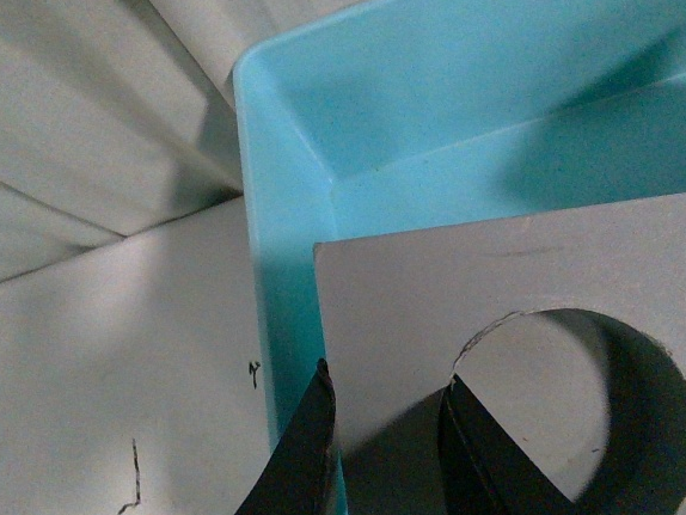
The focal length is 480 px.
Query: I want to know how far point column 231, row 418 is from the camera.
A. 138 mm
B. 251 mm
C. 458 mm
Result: B.
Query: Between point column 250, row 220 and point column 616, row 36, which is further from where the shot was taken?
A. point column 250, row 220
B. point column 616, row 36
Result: B.
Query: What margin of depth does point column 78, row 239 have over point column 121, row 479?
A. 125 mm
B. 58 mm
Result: B.
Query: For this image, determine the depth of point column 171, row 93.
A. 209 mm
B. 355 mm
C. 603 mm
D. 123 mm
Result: A.
